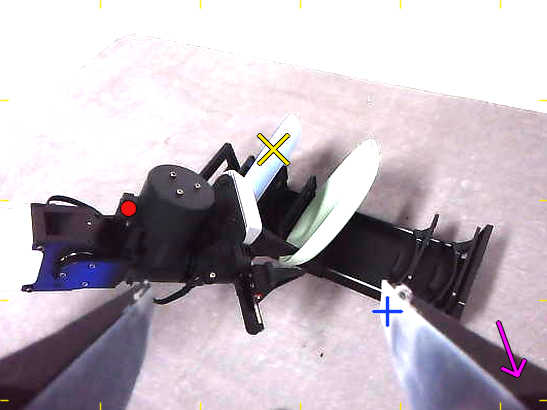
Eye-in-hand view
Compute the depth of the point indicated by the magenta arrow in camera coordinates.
Roughly 8.4cm from the viewpoint.
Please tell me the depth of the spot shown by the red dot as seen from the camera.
Around 40.9cm.
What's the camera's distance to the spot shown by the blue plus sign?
13.1cm from the camera.
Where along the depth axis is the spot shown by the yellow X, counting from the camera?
Roughly 57.8cm from the viewpoint.
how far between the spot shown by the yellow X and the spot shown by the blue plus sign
I get 45.9cm.
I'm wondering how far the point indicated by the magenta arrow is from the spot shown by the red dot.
roughly 36.8cm
